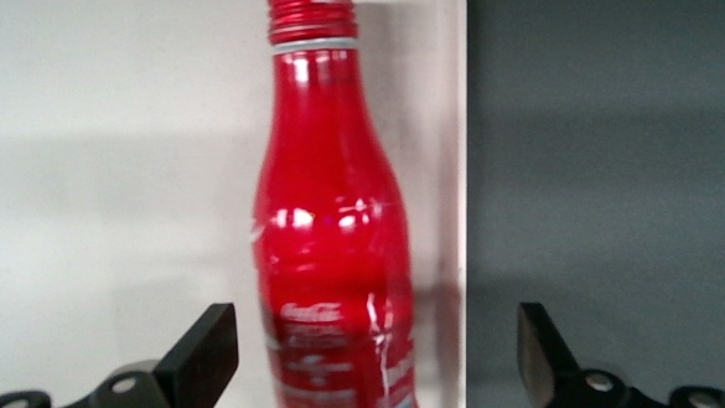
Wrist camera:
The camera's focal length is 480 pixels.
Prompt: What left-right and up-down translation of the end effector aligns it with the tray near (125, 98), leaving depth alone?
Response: Left 0.096 meters; up 0.068 meters

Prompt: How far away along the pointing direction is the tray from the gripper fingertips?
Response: 0.035 meters

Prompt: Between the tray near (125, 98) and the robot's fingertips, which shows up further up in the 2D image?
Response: The tray near (125, 98)

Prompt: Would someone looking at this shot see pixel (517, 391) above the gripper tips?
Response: No

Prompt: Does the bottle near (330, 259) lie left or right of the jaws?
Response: Left

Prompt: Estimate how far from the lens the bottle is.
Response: 0.137 meters

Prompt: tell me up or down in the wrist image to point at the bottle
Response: Up

